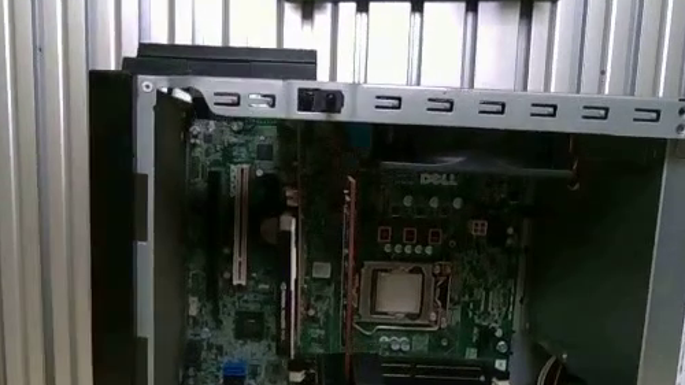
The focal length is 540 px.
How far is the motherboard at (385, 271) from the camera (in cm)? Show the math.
Real size ≈ 24.6 cm
Edge pixels: (188, 266), (521, 276)
Size in the image = √((521 - 188)² + (276 - 266)²) = 333 px
Distance = focal length × real size / size in the image = 540 × 24.6 / 333 = 39.9 cm
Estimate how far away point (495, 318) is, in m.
0.40
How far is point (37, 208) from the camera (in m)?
0.41
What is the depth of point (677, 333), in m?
0.26
